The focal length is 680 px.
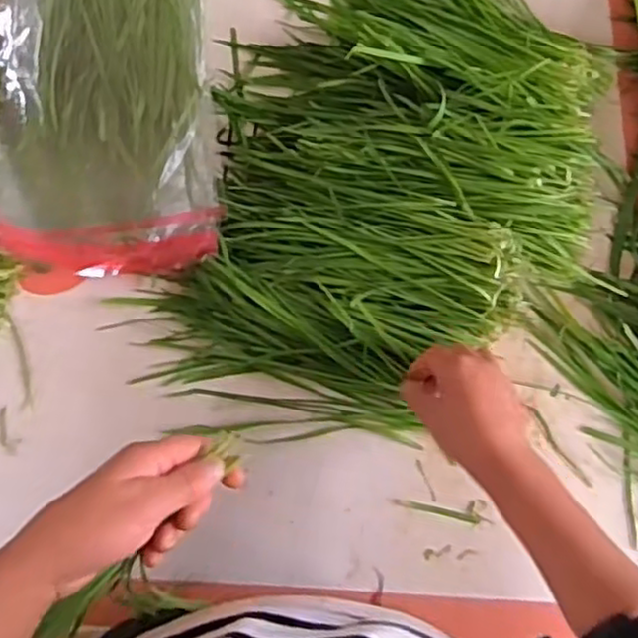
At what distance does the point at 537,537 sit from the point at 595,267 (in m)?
0.283

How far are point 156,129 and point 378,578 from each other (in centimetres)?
43.3

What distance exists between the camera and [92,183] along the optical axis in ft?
2.061

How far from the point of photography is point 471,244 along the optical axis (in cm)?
57.0

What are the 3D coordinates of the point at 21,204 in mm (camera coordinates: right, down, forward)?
(-258, -105, 602)

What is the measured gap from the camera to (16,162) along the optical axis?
61.8 cm

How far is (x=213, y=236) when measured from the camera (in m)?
0.622

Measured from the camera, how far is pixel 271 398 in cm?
63.3

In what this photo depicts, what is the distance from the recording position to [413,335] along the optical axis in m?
0.592

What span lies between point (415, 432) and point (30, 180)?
40.9 cm

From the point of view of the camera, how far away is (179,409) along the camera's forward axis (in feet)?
2.057

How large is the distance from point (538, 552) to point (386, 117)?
1.248ft

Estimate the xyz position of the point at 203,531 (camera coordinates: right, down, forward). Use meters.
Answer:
(-0.093, 0.167, 0.618)

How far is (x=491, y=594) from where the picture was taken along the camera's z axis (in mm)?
597

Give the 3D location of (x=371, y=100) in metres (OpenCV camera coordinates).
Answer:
(0.053, -0.220, 0.649)

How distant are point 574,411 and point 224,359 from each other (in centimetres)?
31.1

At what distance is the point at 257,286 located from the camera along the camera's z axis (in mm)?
616

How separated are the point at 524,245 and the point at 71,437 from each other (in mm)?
428
